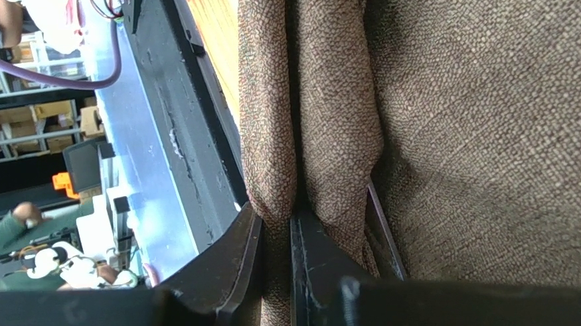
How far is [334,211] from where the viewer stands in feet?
0.40

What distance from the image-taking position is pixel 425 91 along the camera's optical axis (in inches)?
4.30

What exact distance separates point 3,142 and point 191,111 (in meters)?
5.46

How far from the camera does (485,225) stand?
0.10 metres

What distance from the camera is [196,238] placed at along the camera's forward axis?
1.150 ft

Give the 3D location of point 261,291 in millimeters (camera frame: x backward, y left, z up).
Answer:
(-113, 8, -34)

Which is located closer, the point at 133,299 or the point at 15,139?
the point at 133,299

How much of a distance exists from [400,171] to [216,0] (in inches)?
6.04

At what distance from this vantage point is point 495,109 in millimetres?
93

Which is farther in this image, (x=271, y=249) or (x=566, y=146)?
(x=271, y=249)

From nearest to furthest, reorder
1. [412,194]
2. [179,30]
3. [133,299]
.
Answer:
1. [133,299]
2. [412,194]
3. [179,30]

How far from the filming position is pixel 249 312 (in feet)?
0.30

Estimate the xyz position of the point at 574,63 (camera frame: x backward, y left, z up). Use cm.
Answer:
(-7.8, -5.1, 1.8)

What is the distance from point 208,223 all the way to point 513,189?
0.25m

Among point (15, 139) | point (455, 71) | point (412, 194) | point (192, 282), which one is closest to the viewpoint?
point (192, 282)

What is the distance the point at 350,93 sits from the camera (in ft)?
0.38

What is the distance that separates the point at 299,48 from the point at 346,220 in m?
0.05

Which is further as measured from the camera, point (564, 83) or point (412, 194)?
point (412, 194)

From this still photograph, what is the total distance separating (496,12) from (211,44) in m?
0.18

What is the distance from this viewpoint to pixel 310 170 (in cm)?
12.3

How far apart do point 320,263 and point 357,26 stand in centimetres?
6.3

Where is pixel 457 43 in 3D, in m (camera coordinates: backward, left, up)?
(-0.098, -0.038, 0.027)

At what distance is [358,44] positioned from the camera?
0.374ft
